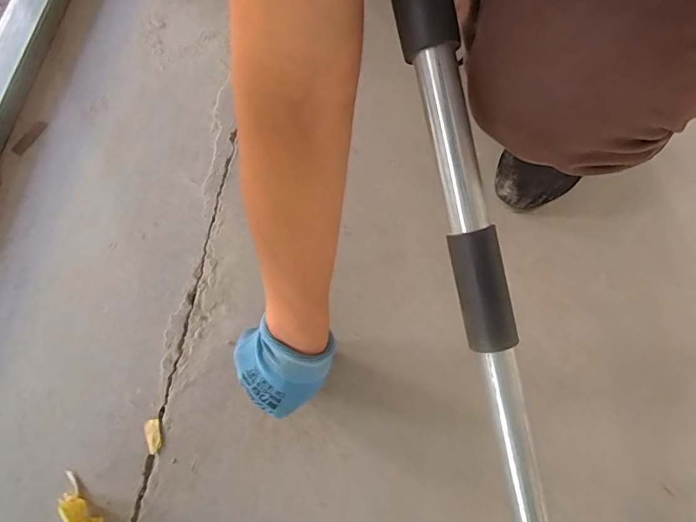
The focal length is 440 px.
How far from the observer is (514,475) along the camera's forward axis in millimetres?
276

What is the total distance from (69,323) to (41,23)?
1.505 ft

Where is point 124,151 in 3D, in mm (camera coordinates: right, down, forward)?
(-309, -151, 616)

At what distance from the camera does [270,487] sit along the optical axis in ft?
1.600

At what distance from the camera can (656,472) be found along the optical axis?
1.570 feet

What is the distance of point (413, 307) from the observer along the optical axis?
1.733 feet

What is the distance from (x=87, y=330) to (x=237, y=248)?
20.2 centimetres

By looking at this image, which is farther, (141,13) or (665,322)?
(141,13)

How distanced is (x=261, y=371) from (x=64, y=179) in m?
0.416

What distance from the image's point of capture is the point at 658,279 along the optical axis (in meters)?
0.539

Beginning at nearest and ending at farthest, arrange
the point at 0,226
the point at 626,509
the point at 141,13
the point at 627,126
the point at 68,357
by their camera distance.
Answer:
the point at 627,126 < the point at 626,509 < the point at 68,357 < the point at 0,226 < the point at 141,13

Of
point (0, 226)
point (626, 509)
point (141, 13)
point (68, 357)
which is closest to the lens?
point (626, 509)

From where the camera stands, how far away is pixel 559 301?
55.1 cm

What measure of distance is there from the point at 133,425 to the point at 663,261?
0.665 m

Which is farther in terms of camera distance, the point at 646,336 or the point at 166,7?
the point at 166,7

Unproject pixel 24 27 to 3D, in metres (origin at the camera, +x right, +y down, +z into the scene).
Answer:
(-0.473, -0.342, 0.650)

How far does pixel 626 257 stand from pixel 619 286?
4.6 centimetres

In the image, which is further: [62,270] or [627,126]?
[62,270]

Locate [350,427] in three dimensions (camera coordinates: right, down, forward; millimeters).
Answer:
(2, 188, 502)

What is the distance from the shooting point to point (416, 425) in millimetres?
493

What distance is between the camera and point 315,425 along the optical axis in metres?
0.505

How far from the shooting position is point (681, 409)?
487 millimetres

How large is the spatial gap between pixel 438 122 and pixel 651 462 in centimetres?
46.4
